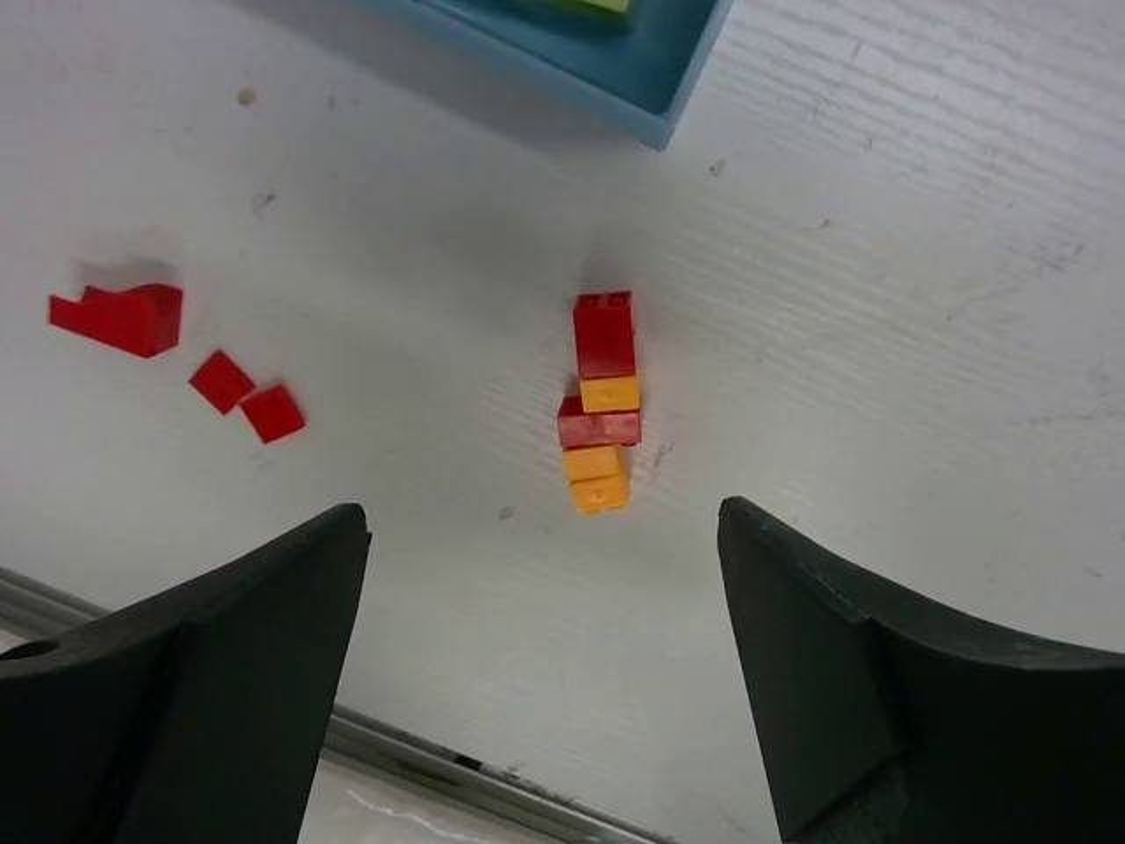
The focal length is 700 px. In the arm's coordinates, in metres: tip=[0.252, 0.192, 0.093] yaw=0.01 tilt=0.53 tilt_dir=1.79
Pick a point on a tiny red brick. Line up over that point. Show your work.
Tiny red brick: at (220, 382)
Going straight down, the gripper lands at: (570, 427)
Offset right in the picture ≈ -0.115 m
Offset up in the picture ≈ 0.007 m
Picture right, in the arm's axes = (cos(yaw), sin(yaw)) = (cos(0.01), sin(0.01)) = (1.000, 0.010)
Picture up, in the arm's axes = (-sin(yaw), cos(yaw)) = (-0.010, 1.000)
Move = offset right × picture right + offset up × picture up = -0.115 × (1.000, 0.010) + 0.007 × (-0.010, 1.000) = (-0.115, 0.006) m
Target = tip + move = (0.252, 0.192) + (-0.115, 0.006) = (0.137, 0.198) m
Length of the move = √((-0.115)² + 0.006²) = 0.115 m
Lined up before the move (within 0.02 m)? 0.115 ≥ 0.02, so no
